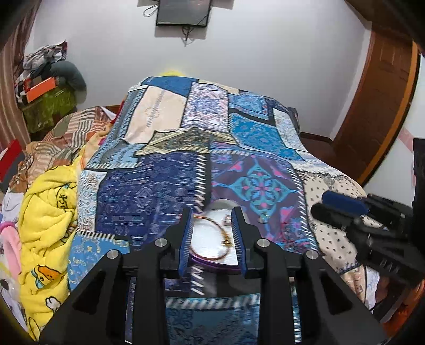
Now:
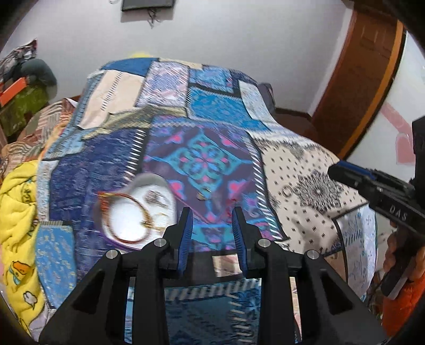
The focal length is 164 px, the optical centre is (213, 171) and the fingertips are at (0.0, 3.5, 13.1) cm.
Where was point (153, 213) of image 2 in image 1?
[231, 234]
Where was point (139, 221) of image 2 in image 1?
[220, 241]
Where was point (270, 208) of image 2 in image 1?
[310, 230]
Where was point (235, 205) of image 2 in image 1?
[285, 227]
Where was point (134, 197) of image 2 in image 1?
[214, 220]
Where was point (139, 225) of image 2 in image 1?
[219, 244]
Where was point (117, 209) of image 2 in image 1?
[197, 230]
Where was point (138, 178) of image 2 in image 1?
[213, 203]
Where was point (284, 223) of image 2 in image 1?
[320, 242]
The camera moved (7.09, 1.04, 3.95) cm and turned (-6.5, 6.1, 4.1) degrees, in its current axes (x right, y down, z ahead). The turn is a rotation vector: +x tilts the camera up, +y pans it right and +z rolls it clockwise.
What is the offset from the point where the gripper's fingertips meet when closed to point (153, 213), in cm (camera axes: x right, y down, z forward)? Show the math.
In image 1: (231, 234)
Lens distortion: too large to triangulate
Estimated depth ≈ 16.6 cm
Right of the camera ≈ -6.6 cm
Down from the camera ≈ 4.7 cm
Offset = (right, down, depth) − fingertips = (-6.6, 4.7, 16.6) − (0.0, 3.5, 13.1) = (-6.6, 1.2, 3.5) cm
Would the fingertips close on that exact spot? no
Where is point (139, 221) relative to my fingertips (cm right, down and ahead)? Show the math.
In image 1: (220, 241)
Lens distortion: too large to triangulate
Estimated depth ≈ 15.6 cm
Right of the camera ≈ -7.8 cm
Down from the camera ≈ 5.4 cm
Offset = (right, down, depth) − fingertips = (-7.8, 5.4, 15.6) − (0.0, 3.5, 13.1) = (-7.8, 1.9, 2.5) cm
Would the fingertips close on that exact spot? no
